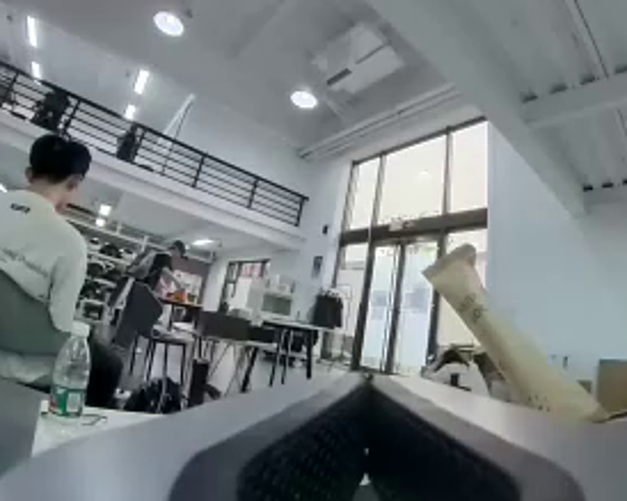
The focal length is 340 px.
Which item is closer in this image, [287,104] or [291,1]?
[291,1]

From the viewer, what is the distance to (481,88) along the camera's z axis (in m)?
1.87

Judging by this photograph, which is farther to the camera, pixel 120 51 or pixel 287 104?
pixel 287 104

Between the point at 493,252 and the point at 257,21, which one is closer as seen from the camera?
the point at 493,252

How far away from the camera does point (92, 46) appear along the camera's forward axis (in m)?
5.17

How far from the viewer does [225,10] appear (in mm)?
5073

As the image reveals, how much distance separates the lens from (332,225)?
6.86m

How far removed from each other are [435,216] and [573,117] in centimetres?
342.3

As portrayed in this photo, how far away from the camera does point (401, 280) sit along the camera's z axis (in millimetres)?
5563

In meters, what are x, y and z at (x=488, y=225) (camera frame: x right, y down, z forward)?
(2.378, -0.315, 4.321)

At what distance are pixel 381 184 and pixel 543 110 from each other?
4450mm

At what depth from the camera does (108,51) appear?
516.4 centimetres

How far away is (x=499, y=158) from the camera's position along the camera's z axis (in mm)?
4368

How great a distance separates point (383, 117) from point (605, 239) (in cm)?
419.1

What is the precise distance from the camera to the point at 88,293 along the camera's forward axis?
549.6 centimetres

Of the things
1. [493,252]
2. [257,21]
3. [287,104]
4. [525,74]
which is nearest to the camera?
[525,74]

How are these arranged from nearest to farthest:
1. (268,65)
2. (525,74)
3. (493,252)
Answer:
(525,74), (493,252), (268,65)

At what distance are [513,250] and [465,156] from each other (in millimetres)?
1936

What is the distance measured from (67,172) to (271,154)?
6815mm

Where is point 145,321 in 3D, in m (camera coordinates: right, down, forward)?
(-1.395, 0.600, 2.790)

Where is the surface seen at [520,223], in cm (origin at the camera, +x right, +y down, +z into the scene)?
(264.9, -31.5, 394.2)

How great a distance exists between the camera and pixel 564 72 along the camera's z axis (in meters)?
1.80

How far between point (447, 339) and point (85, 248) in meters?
4.68
